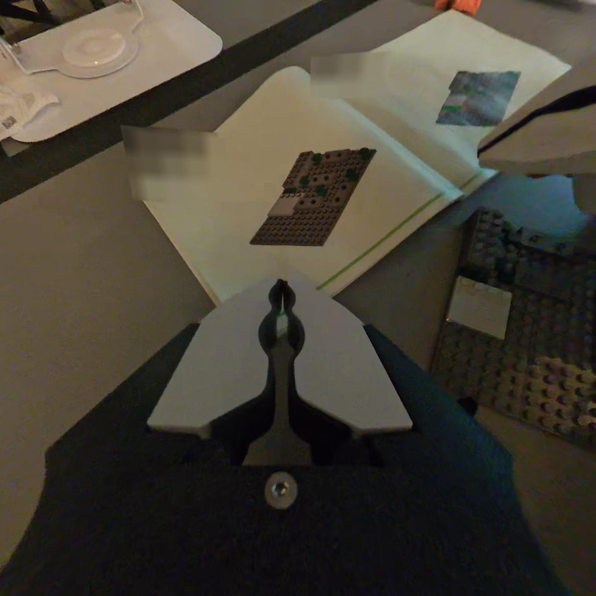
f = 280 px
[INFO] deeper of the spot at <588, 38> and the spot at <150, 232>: the spot at <588, 38>
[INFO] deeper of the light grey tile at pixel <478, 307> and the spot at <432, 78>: the spot at <432, 78>
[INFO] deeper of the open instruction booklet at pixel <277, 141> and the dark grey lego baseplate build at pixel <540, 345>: the open instruction booklet
